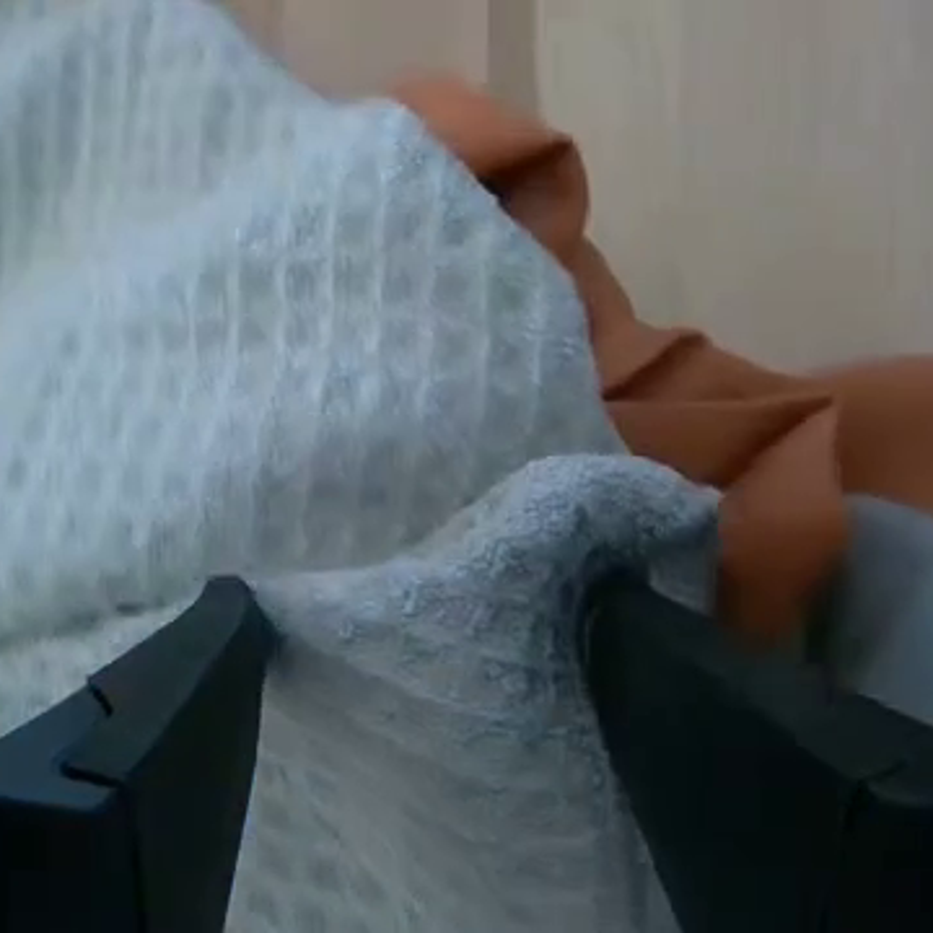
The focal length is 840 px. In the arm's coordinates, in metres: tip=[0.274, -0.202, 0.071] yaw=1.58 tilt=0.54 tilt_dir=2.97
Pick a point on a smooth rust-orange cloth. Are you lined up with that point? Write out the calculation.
Smooth rust-orange cloth: pixel (859, 441)
Where the gripper would land: (424, 620)
Gap right in the image: about 0.101 m
Gap up in the image: about 0.037 m
Image right, in the arm's axes = (cos(yaw), sin(yaw)) = (cos(1.58), sin(1.58)) = (-0.009, 1.000)
Image up, in the arm's axes = (-sin(yaw), cos(yaw)) = (-1.000, -0.009)
Move = gap right * image right + gap up * image up = 0.101 * (-0.009, 1.000) + 0.037 * (-1.000, -0.009) = (-0.038, 0.101) m
Goal = tip + move = (0.274, -0.202) + (-0.038, 0.101) = (0.236, -0.101) m
Distance to move = sqrt((-0.038)^2 + 0.101^2) = 0.108 m
Lined up (within 0.02 m)? 0.108 >= 0.02, so no
